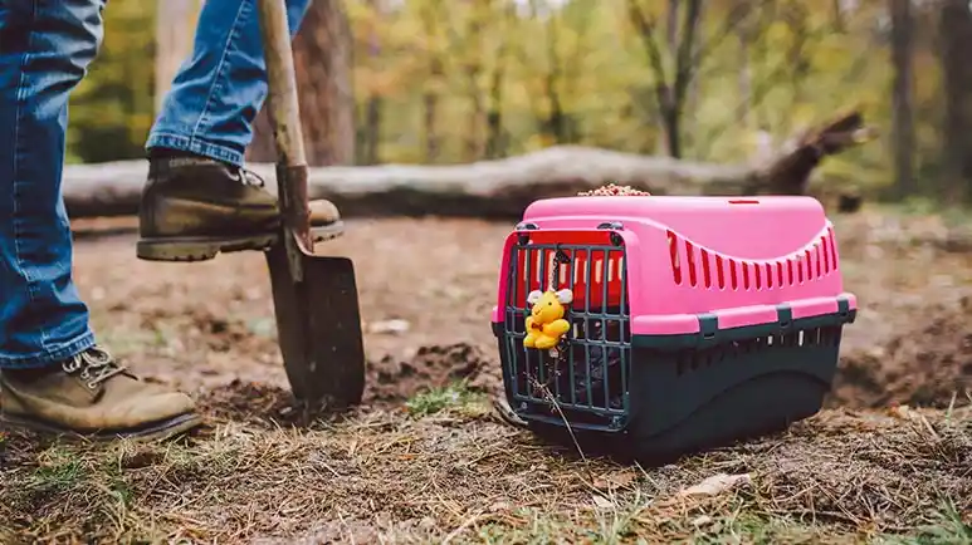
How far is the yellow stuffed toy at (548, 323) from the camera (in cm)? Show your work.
Edge pixels: (549, 287), (549, 351)
True size: about 10.8 cm
Size in the image = 351 - 287 = 64 px
Focal length: about 830 px
Depth = focal length * true size / size in the image = 830 * 10.8 / 64 = 140.1 cm
